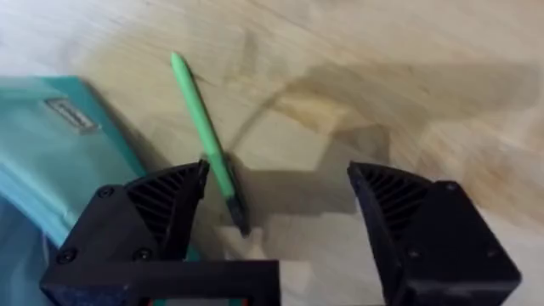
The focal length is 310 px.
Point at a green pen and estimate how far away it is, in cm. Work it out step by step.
Pixel: (205, 136)
Opposite edges: (175, 52), (248, 234)
Size in pixels = sqrt((248 - 175)^2 + (234 - 52)^2) = 196 px
Physical size: about 15.2 cm
Distance = focal length * physical size / size in pixels = 310 * 15.2 / 196 = 24.0 cm
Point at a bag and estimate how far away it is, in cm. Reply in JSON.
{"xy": [59, 153], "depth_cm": 18.6}
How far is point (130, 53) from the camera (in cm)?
24.7
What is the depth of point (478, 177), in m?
0.218
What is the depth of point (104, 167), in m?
0.213
